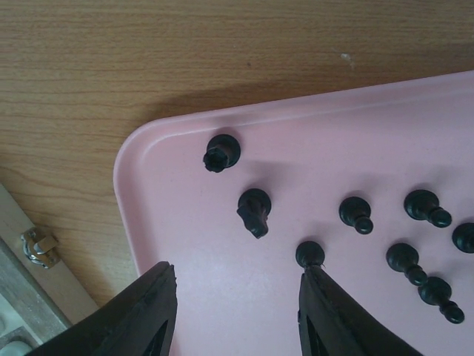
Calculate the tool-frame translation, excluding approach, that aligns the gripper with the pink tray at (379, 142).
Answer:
6.8 cm right; 2.6 cm up.
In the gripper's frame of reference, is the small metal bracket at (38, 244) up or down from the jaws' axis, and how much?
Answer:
3.9 cm down.
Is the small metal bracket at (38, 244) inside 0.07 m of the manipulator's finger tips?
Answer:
Nope.
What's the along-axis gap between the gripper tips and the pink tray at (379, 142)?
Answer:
6.5 cm.
